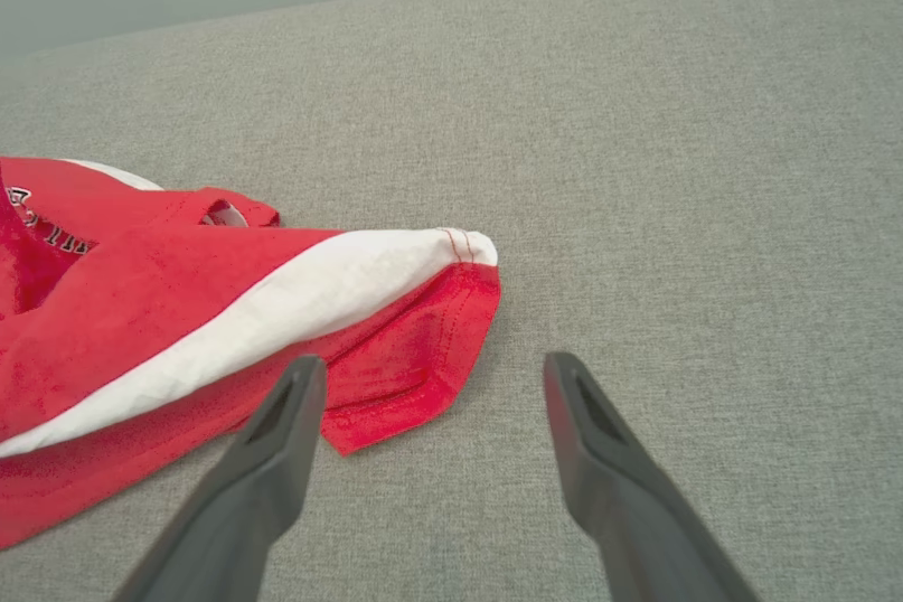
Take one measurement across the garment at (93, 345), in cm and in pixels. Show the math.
Physical size ≈ 15.1 cm
Opposite edges: (40, 159), (133, 482)
Size in pixels = √((133 - 40)² + (482 - 159)²) = 336 px
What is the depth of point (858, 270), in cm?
22.5
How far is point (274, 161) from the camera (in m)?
0.30
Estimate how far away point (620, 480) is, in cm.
7.7
